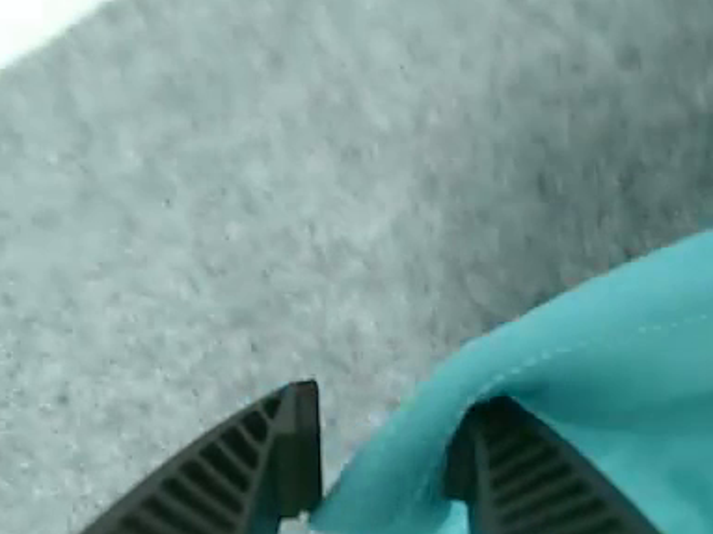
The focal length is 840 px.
(1) distance camera the spot at <261, 12>
Solution: ~0.279 m
(2) Range to the spot at <659, 88>?
Solution: ~0.228 m
(3) Let me know the depth of the spot at <56, 503>.
Solution: ~0.271 m
